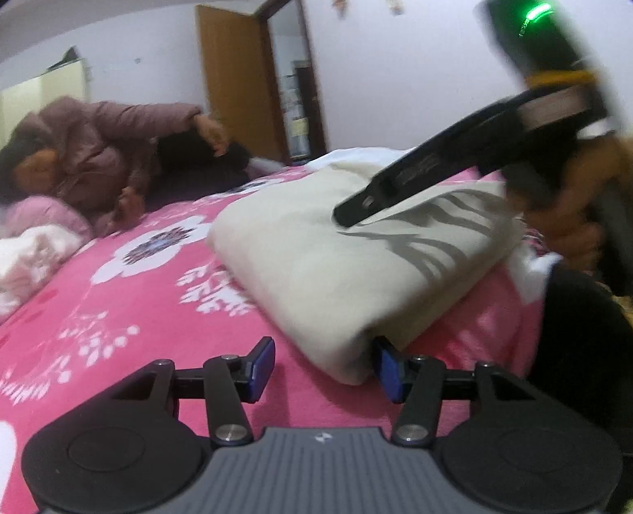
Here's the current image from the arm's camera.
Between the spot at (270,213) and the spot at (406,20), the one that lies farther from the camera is the spot at (406,20).
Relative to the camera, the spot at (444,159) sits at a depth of 0.134 m.
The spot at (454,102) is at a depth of 1.235 m.
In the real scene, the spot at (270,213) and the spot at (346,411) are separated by 0.161 m, point to point.
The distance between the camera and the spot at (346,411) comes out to 0.128 m.
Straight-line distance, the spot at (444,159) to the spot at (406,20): 1.667 m.
